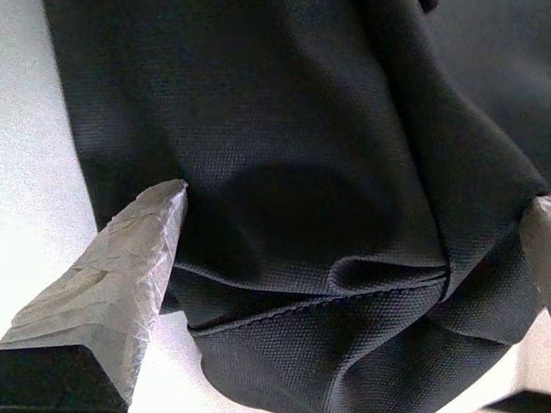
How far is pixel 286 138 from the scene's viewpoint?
0.13m

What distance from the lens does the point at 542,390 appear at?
1.550ft

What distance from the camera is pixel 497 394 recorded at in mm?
470

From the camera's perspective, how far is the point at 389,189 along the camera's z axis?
4.65 inches

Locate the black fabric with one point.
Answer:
(320, 269)

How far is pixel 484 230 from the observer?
117 millimetres

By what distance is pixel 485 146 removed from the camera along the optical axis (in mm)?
120
